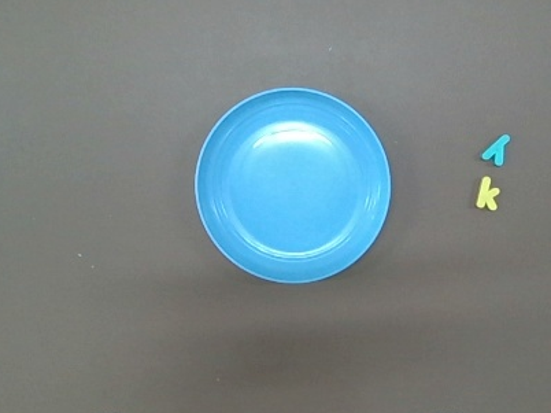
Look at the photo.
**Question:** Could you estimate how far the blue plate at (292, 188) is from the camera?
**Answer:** 55.5 cm

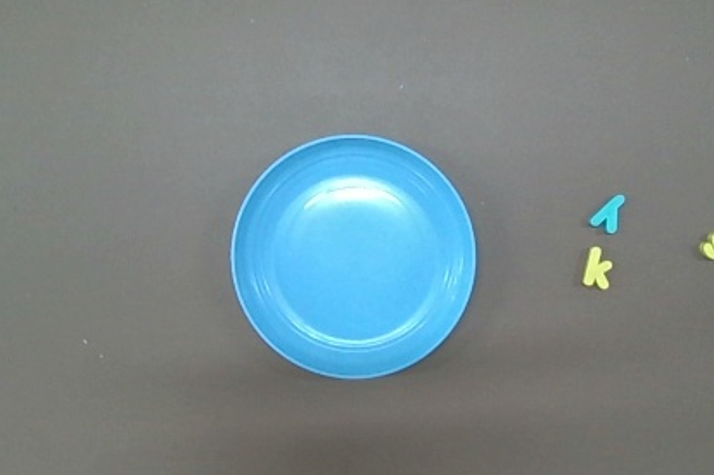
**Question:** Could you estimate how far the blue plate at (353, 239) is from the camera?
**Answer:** 55.7 cm

